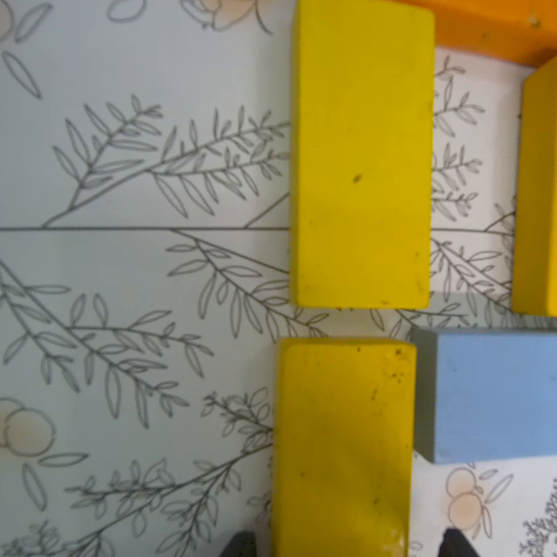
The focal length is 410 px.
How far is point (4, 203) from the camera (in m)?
0.08
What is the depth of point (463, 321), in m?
0.11
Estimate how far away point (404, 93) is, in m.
0.09
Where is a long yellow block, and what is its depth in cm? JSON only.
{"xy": [345, 381], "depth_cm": 8.5}
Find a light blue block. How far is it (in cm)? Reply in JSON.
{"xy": [516, 393], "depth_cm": 9.8}
